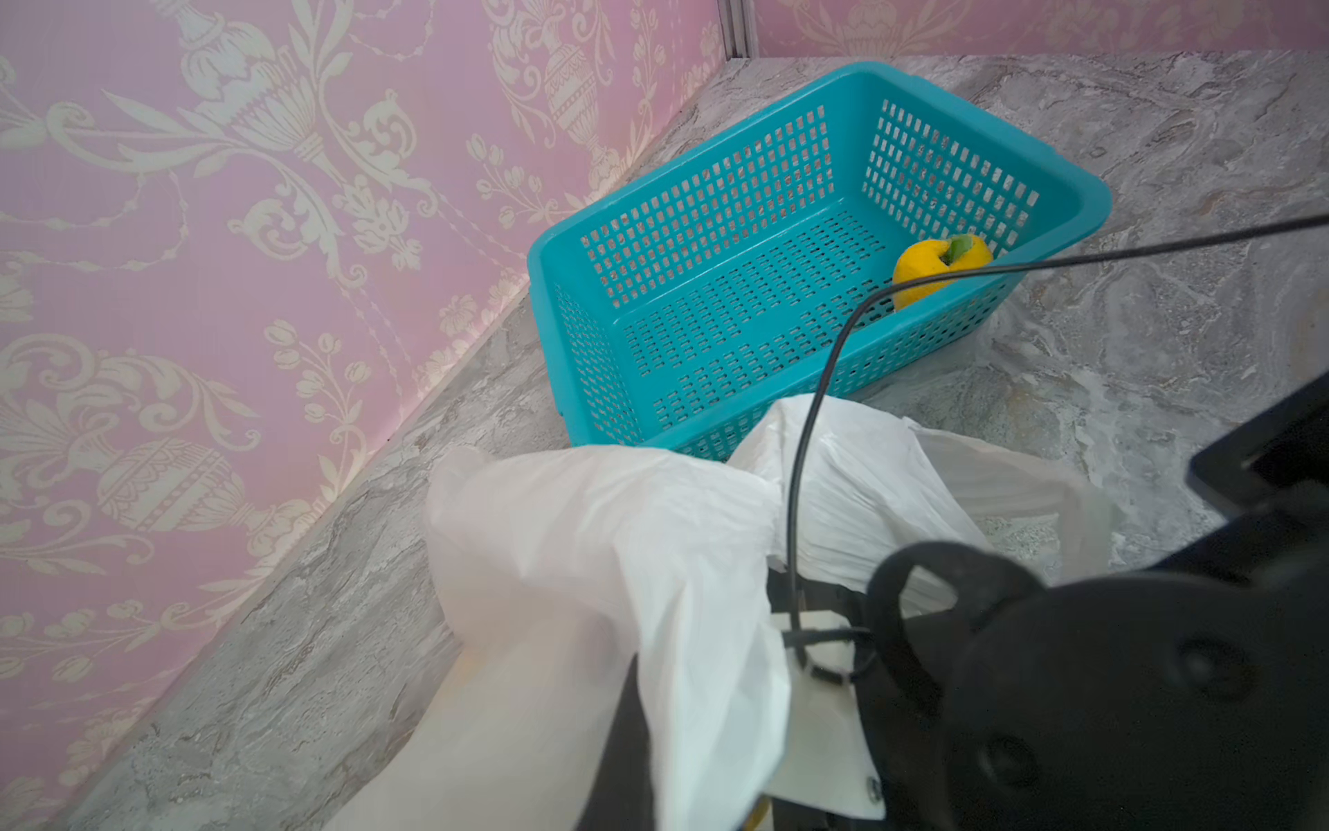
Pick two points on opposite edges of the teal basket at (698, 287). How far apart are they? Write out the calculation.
Real span ≈ 36.1 cm
Edges: (554, 395), (1001, 120)
Span in pixels = √((1001 - 554)² + (395 - 120)²) = 525 px
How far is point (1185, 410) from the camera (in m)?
0.295
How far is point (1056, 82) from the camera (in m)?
0.475
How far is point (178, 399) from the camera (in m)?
0.393
